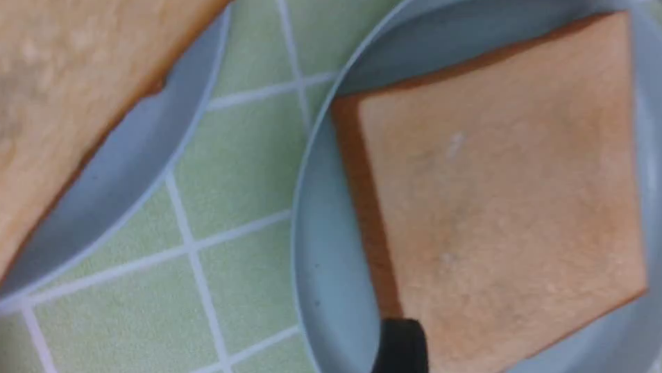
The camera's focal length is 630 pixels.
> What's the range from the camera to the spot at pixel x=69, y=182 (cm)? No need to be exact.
14
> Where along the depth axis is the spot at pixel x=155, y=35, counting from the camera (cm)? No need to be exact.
13
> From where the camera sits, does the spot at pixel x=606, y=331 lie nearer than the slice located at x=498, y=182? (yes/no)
No.
